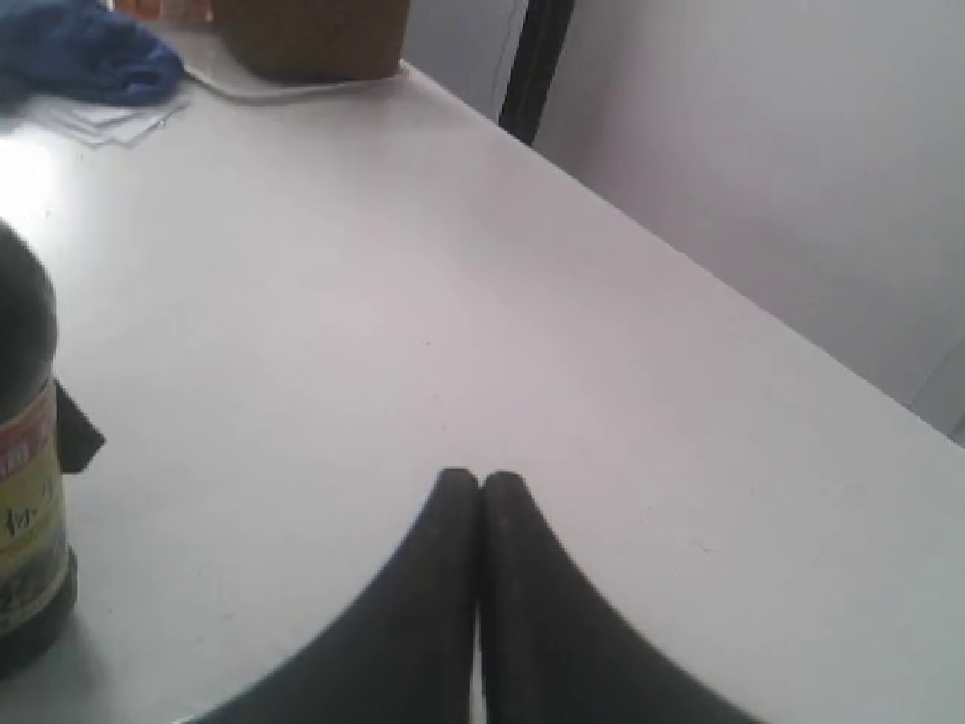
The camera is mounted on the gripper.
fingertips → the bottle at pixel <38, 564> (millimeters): 193
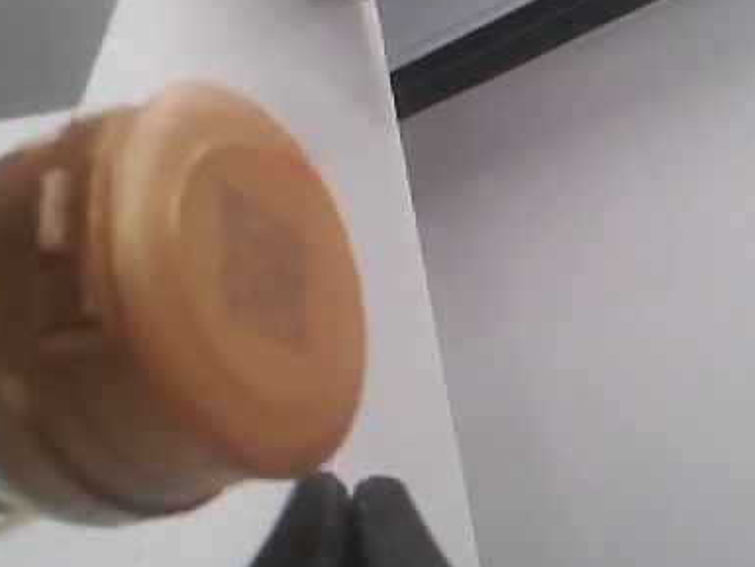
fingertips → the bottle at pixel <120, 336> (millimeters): 53
